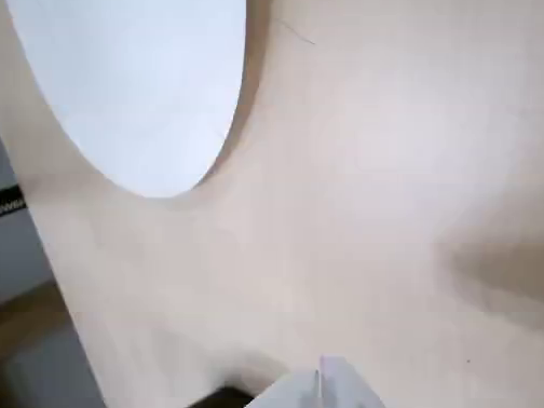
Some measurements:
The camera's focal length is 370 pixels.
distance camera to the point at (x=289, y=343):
0.166 m
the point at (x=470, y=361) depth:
0.123 m
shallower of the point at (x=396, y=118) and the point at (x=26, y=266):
The point at (x=396, y=118)
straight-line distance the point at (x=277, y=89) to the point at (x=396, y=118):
0.039 m
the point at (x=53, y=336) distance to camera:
0.619 m
